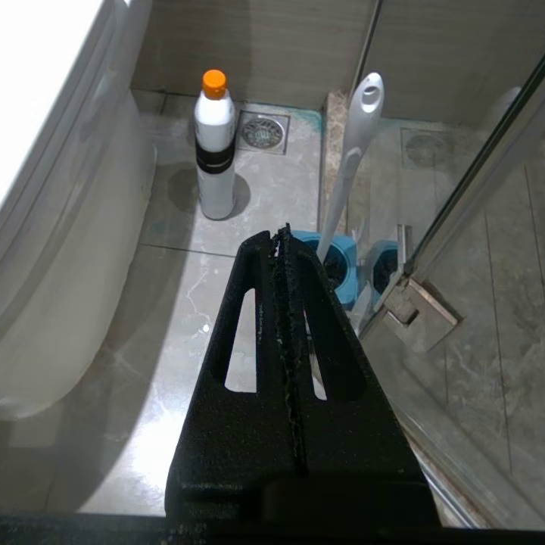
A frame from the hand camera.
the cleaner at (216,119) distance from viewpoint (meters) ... 0.65
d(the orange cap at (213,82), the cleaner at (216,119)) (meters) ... 0.05
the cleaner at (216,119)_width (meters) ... 0.06
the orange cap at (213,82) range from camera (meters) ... 0.63
